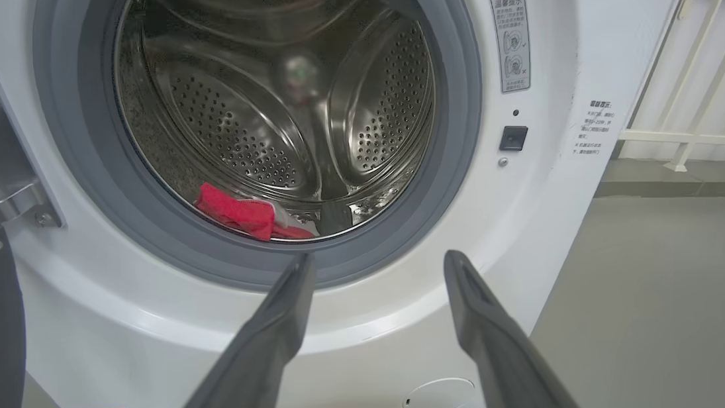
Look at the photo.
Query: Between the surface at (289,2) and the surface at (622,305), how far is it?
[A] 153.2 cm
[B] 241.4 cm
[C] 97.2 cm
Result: C
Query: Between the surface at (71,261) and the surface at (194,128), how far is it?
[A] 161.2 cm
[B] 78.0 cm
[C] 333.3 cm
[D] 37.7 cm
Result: D
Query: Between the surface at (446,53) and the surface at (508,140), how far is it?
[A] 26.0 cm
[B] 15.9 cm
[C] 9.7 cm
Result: C
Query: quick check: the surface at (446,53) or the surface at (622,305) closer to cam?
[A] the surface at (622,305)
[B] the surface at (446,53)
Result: B
